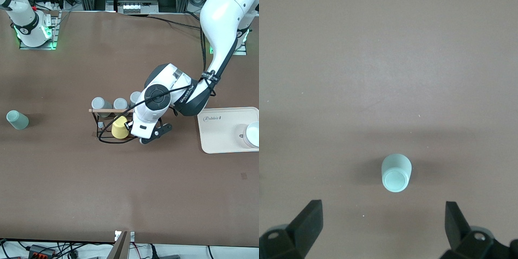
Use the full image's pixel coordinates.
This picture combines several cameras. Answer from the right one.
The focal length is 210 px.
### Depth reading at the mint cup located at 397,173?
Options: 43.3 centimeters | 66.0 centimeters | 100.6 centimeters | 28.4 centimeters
43.3 centimeters

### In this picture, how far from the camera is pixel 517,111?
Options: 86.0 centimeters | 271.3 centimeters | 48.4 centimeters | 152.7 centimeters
48.4 centimeters

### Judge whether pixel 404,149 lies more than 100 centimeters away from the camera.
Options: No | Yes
No

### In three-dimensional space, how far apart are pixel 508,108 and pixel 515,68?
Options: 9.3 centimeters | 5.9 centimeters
9.3 centimeters

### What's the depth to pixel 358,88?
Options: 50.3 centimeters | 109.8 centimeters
50.3 centimeters

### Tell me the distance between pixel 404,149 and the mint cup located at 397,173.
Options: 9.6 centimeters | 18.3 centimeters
9.6 centimeters

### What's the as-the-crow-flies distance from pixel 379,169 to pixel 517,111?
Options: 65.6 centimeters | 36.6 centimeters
36.6 centimeters

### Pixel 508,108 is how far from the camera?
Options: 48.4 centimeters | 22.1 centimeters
48.4 centimeters

